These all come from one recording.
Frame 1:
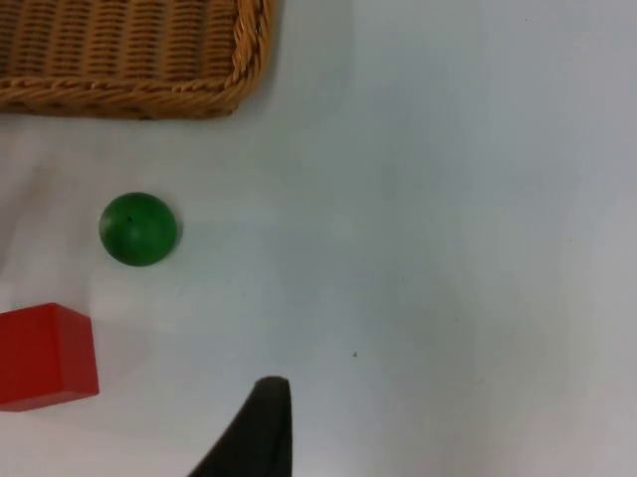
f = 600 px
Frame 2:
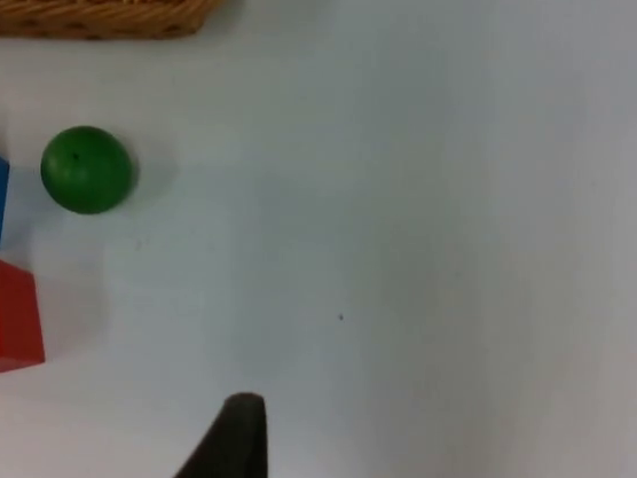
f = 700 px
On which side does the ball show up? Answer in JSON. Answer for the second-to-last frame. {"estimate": "left"}
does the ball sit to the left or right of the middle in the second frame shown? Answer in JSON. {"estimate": "left"}
